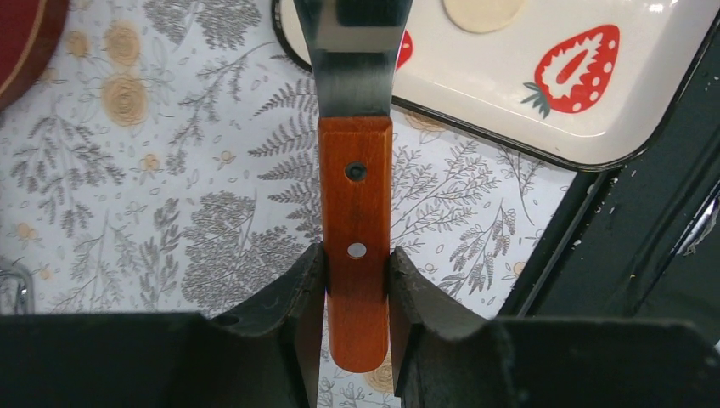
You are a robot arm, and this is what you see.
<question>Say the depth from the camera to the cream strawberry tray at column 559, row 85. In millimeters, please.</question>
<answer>241 mm</answer>
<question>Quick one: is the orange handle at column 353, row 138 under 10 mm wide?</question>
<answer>No</answer>
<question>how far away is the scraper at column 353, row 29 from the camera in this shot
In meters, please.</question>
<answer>0.100 m</answer>
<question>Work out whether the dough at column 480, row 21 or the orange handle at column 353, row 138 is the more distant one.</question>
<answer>The dough</answer>
